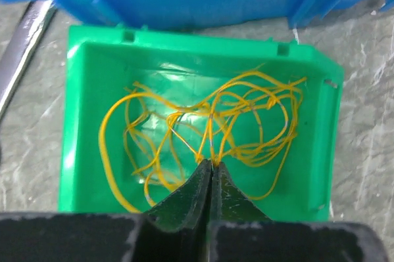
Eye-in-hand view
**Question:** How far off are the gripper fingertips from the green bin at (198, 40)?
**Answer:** 73 mm

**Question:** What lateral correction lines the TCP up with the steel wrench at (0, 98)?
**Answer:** left 183 mm

